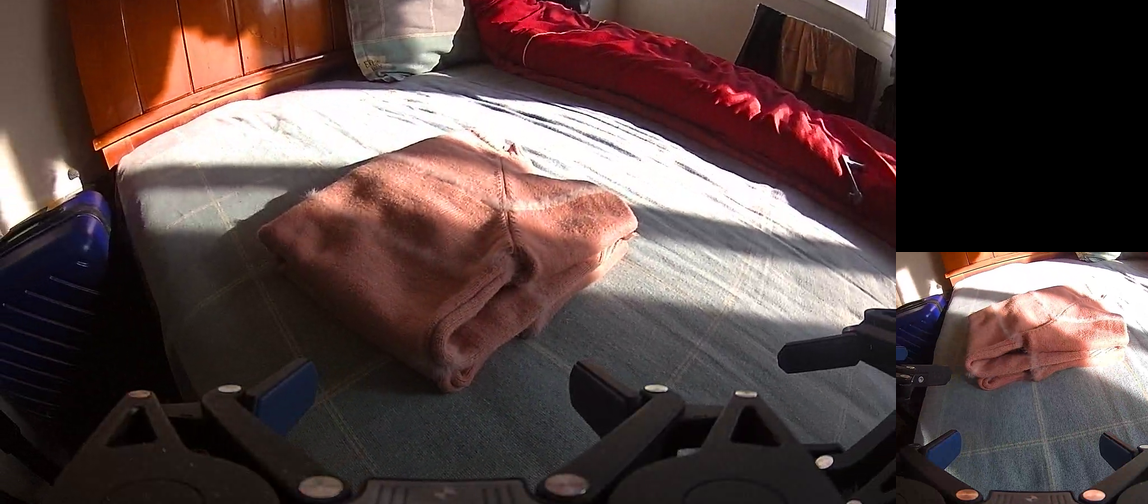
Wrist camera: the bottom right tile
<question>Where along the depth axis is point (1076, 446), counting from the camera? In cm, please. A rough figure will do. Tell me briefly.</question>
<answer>Point (1076, 446) sits 24cm from the camera.</answer>
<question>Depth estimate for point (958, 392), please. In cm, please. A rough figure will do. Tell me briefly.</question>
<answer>The range from the camera to point (958, 392) is 34cm.</answer>
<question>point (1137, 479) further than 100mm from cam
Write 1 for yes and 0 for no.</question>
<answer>0</answer>
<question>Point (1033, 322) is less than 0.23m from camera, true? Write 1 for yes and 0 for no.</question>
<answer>0</answer>
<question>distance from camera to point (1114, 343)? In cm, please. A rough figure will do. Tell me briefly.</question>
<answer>The distance between the lens and point (1114, 343) is 30cm.</answer>
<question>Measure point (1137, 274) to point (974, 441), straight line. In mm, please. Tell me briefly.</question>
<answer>The 3D distance between point (1137, 274) and point (974, 441) comes to 805mm.</answer>
